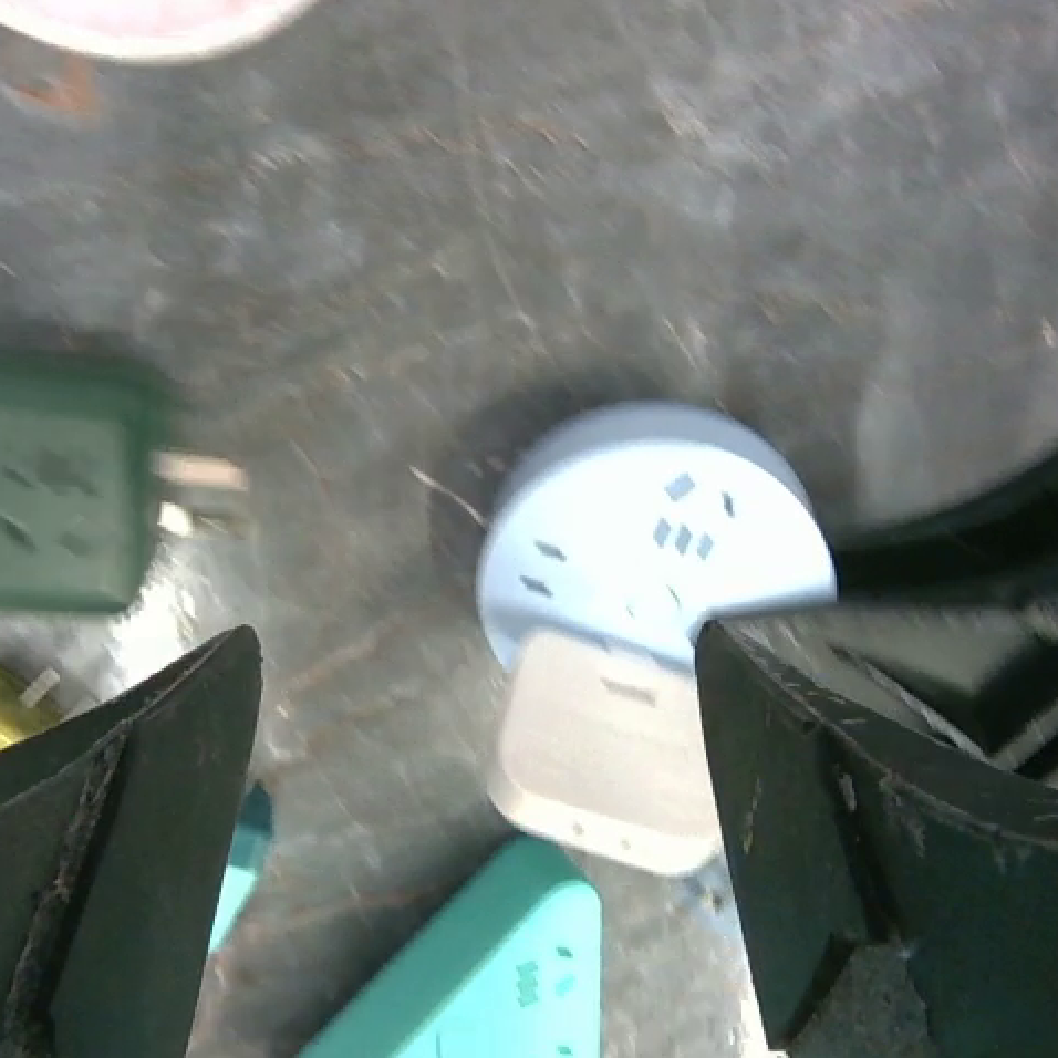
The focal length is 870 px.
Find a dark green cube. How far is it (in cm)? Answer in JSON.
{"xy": [16, 485], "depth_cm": 18.6}
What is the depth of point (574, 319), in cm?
26.8
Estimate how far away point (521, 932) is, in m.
0.280
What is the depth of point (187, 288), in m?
0.237
